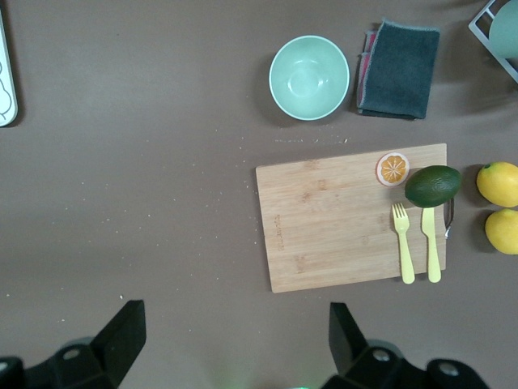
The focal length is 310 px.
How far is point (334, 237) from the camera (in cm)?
56.2
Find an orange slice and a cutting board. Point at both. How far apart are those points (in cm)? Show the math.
Orange slice: at (392, 168), depth: about 53.3 cm
Cutting board: at (329, 232), depth: about 55.9 cm
Difference across the image: about 15.3 cm
Depth difference = 55.9 - 53.3 = 2.6 cm
Total distance = sqrt(difference across the image^2 + depth difference^2) = sqrt(15.3^2 + 2.6^2) = 15.5 cm
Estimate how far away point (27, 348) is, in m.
0.615
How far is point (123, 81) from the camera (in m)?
0.510
